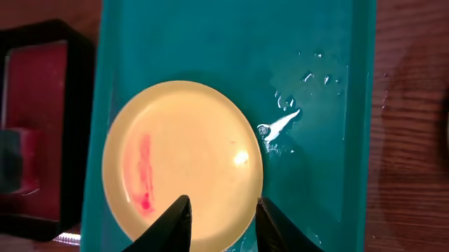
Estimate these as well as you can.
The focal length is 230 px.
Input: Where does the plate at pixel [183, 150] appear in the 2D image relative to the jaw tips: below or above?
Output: above
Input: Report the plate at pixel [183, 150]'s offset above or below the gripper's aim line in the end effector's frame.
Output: 2.3 inches down
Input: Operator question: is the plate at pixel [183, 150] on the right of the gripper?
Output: no
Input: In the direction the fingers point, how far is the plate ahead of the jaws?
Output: 5.7 inches
